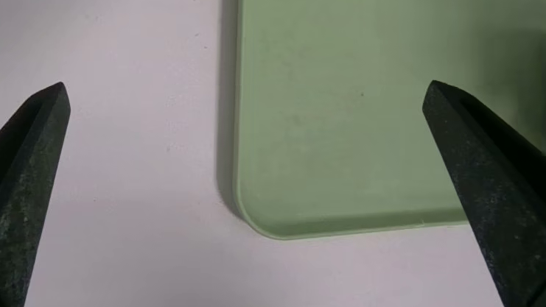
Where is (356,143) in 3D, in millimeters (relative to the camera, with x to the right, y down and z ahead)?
(51, -7, 312)

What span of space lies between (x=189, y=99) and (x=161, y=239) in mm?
82

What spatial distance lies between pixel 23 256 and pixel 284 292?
238 millimetres

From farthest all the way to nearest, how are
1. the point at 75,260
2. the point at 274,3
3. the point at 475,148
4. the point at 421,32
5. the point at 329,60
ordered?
the point at 421,32, the point at 329,60, the point at 274,3, the point at 75,260, the point at 475,148

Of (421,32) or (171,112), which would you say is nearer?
(171,112)

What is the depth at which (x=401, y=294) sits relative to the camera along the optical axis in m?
0.348

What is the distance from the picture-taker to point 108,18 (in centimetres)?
23.7

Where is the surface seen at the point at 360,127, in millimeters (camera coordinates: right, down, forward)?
(54, -17, 312)

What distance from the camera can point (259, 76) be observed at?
0.277 m

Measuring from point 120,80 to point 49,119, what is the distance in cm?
15.2

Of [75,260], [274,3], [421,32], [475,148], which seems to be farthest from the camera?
[421,32]

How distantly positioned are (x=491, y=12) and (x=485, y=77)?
1.76 inches

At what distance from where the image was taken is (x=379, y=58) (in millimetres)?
310

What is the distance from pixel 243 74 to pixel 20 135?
18.1 cm

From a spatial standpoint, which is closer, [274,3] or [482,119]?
[482,119]

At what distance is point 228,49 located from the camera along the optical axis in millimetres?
267

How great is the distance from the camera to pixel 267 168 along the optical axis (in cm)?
28.9

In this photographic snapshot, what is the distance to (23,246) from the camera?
87mm

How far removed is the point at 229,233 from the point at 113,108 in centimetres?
10.1

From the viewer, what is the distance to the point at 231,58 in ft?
0.882

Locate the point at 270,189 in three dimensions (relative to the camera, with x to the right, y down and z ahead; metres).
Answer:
(-0.003, 0.021, 0.292)

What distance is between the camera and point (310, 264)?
0.314 metres

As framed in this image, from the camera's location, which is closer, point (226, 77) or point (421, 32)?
point (226, 77)
